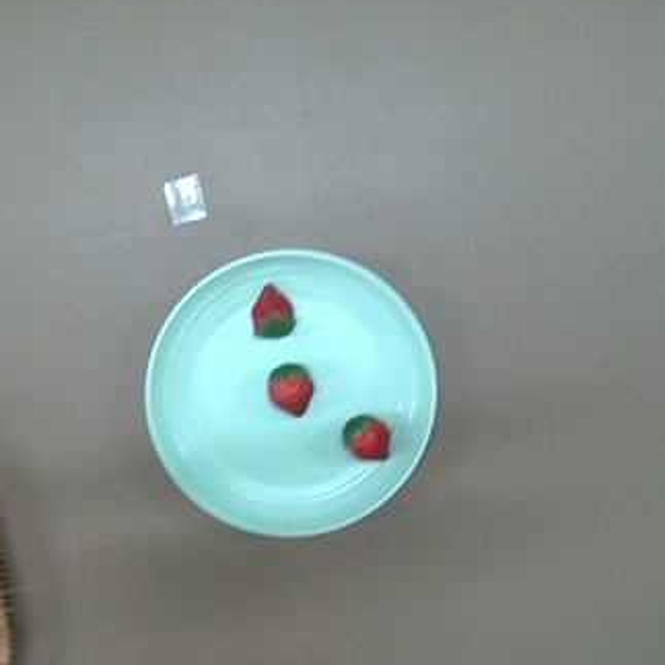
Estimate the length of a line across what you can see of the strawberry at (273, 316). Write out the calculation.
Actual size ≈ 3.5 cm
Opposite edges: (273, 285), (273, 336)
Apparent size = 336 − 285 = 51 px
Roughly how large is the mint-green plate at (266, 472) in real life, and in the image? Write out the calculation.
Actual size ≈ 19.8 cm
Opposite edges: (145, 393), (435, 393)
Apparent size = 435 − 145 = 290 px
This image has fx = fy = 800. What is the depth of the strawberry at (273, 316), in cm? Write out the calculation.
Distance from the camera = focal length × actual size / apparent size = 800 × 3.5 / 51 = 54.9 cm
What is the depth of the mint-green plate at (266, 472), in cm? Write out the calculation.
Distance from the camera = focal length × actual size / apparent size = 800 × 19.8 / 290 = 54.6 cm
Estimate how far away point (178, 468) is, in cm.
56.0
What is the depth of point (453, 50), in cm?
52.6
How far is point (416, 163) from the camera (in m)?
0.54
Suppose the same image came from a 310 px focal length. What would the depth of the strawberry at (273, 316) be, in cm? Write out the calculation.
Distance from the camera = focal length × actual size / apparent size = 310 × 3.5 / 51 = 21.3 cm
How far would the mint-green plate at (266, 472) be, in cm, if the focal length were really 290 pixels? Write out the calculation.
Distance from the camera = focal length × actual size / apparent size = 290 × 19.8 / 290 = 19.8 cm
